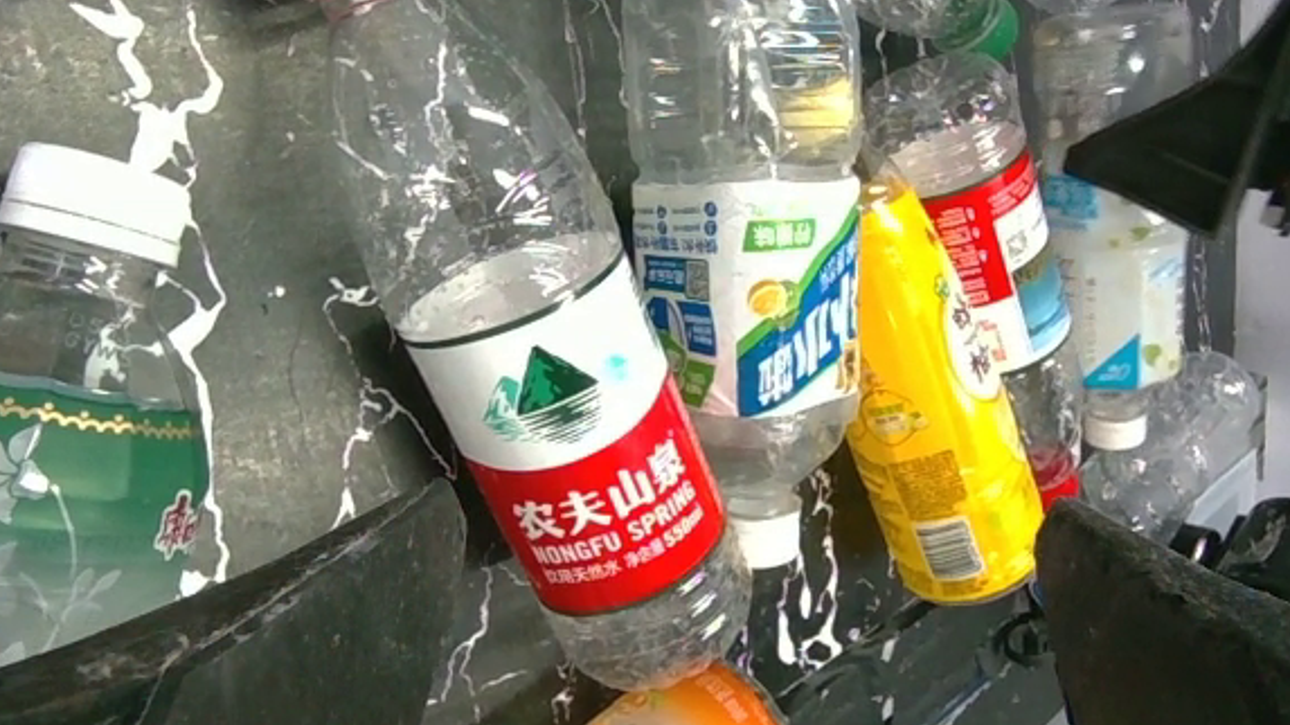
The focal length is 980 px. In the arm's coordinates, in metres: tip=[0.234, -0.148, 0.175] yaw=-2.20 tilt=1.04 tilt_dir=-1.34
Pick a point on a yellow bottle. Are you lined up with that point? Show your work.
Yellow bottle: pixel (935, 428)
Spot straight below the gripper: (304, 383)
Error right in the image: about 0.209 m
Error up in the image: about -0.037 m
Image right, in the arm's axes = (cos(yaw), sin(yaw)) = (cos(-2.20), sin(-2.20)) = (-0.589, -0.808)
Image up, in the arm's axes = (-sin(yaw), cos(yaw)) = (0.808, -0.589)
Move = error right * image right + error up * image up = 0.209 * (-0.589, -0.808) + (-0.037) * (0.808, -0.589) = (-0.153, -0.147) m
Target = tip + move = (0.234, -0.148) + (-0.153, -0.147) = (0.081, -0.295) m
Distance to move = sqrt((-0.153)^2 + (-0.147)^2) = 0.212 m
Lined up (within 0.02 m)? 0.212 >= 0.02, so no
